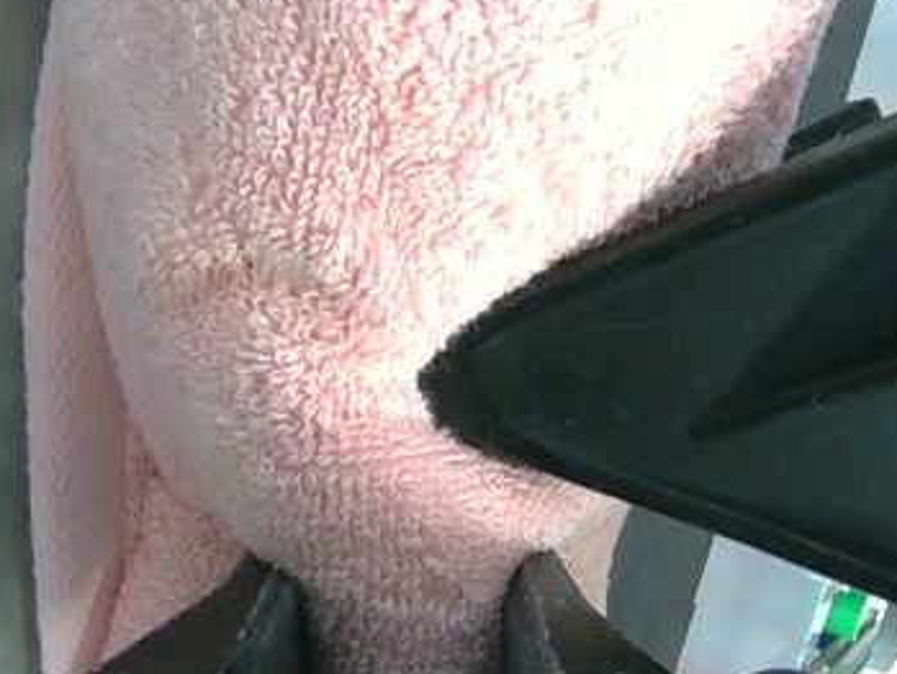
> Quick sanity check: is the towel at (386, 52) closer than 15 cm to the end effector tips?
yes
